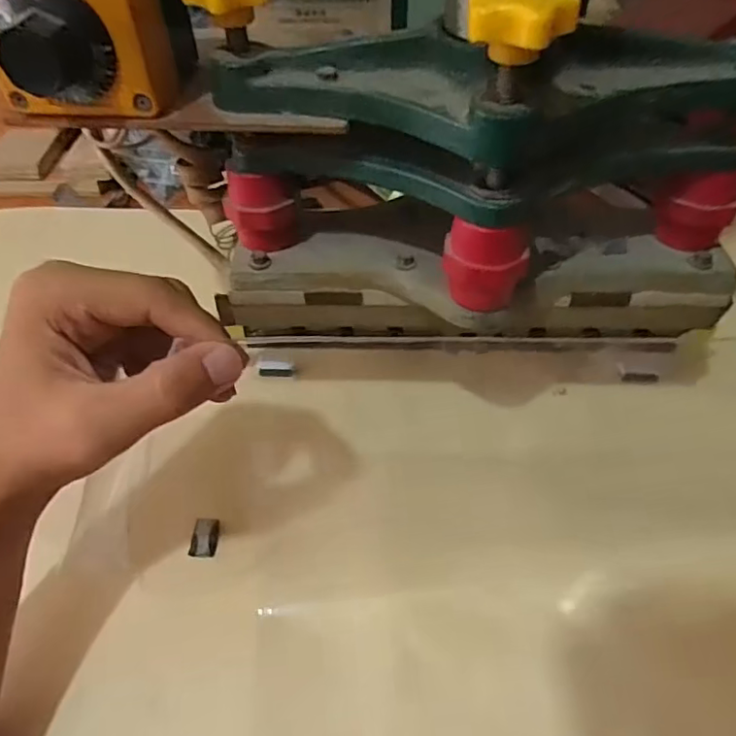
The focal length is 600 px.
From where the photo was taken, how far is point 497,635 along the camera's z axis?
0.296m

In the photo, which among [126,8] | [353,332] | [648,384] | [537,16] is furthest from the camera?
[648,384]

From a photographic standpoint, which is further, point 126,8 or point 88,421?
point 126,8

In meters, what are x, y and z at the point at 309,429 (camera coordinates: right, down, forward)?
(-0.037, 0.039, 0.378)

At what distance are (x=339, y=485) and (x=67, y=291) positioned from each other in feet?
0.645

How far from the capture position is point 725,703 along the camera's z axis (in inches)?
10.63

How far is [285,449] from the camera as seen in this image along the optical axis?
1.213 ft

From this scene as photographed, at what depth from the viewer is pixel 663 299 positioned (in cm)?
30.7

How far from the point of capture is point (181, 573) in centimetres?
31.7

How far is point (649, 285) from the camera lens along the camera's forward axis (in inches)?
11.98

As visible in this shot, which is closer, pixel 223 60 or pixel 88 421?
pixel 88 421

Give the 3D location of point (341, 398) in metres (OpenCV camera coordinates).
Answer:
(-0.018, 0.020, 0.391)

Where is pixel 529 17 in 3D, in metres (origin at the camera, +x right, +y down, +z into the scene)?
(0.051, -0.111, 0.188)

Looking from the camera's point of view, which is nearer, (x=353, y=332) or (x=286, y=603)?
(x=286, y=603)

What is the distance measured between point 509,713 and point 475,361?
21.5 centimetres

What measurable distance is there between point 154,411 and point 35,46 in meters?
0.146

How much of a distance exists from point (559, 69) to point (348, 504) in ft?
0.800

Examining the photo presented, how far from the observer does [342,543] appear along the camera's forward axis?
0.332 meters

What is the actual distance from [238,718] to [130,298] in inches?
7.97

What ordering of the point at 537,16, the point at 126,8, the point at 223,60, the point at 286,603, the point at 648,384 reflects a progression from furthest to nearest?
the point at 648,384
the point at 286,603
the point at 223,60
the point at 126,8
the point at 537,16

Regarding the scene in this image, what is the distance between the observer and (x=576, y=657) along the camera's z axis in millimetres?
283

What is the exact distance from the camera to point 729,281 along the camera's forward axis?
0.298 meters

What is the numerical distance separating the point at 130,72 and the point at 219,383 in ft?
0.463
